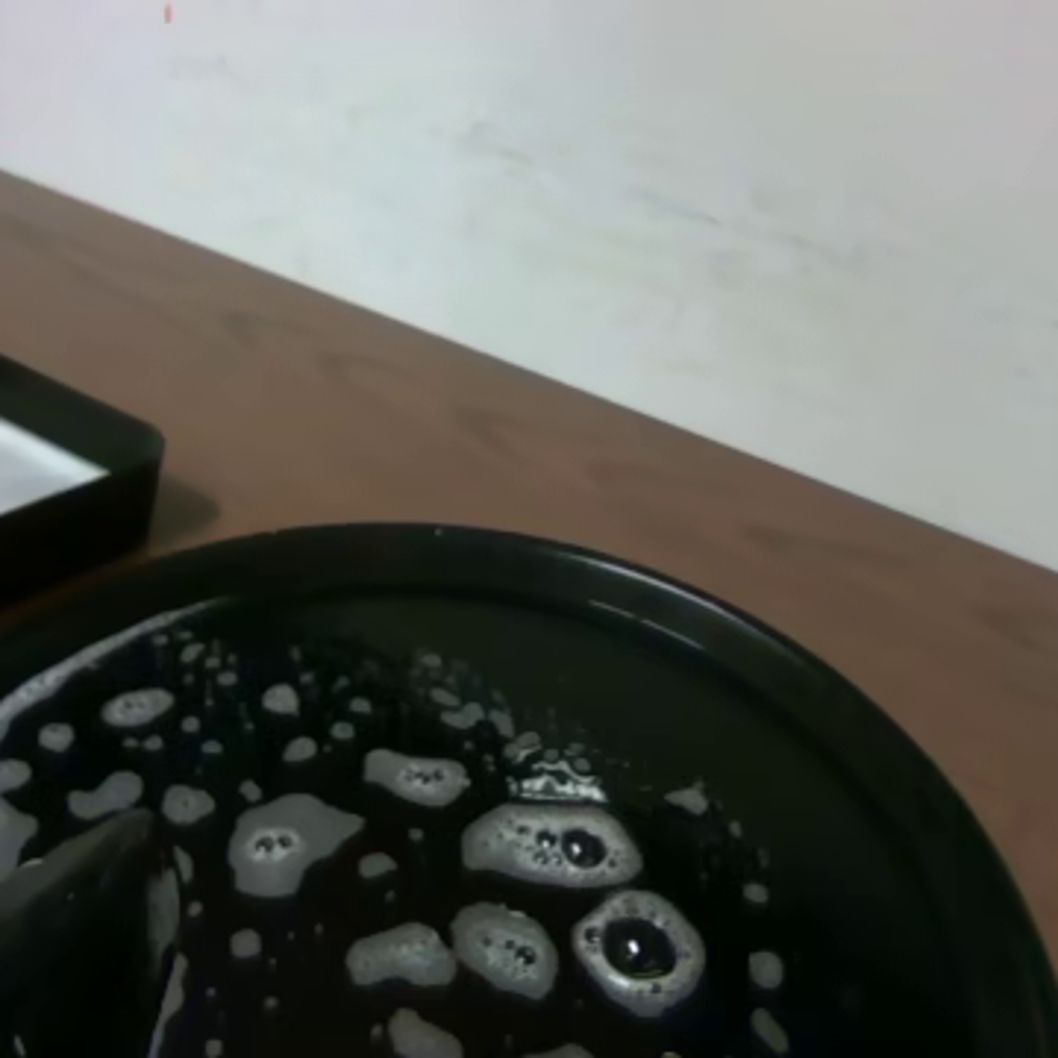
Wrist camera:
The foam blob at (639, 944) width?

roughly 3.7 centimetres

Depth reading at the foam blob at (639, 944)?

roughly 29.0 centimetres

